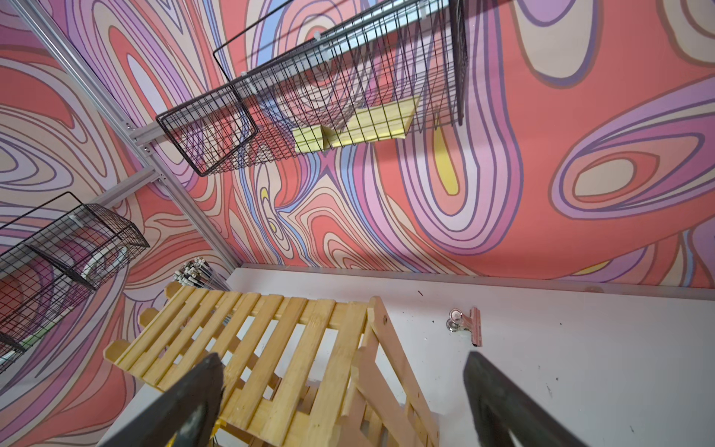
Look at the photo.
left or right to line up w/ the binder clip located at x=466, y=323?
Right for the binder clip located at x=466, y=323.
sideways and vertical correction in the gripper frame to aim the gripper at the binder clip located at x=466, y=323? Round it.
It's 21 cm right and 25 cm down in the gripper's frame.
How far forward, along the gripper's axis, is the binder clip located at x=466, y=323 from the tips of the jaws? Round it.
The binder clip located at x=466, y=323: 26 cm.
